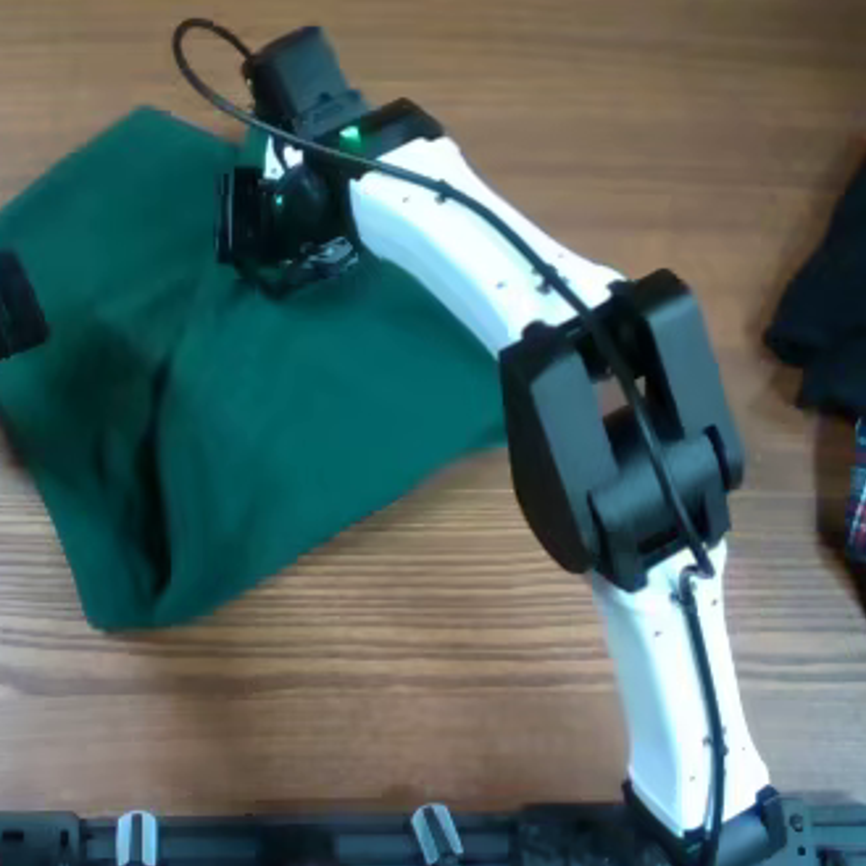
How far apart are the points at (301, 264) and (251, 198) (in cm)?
6.0
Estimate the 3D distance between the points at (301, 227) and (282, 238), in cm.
3.4
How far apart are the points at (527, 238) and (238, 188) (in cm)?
30.8
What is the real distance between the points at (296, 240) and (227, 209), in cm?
6.9
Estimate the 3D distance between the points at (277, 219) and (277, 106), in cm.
9.0
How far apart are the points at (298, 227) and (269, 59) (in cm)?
11.7
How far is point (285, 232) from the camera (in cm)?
83.8
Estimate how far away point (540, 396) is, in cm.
53.4
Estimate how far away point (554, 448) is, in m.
0.541
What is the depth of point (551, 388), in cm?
53.4
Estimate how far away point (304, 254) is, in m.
0.866
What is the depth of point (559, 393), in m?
0.536
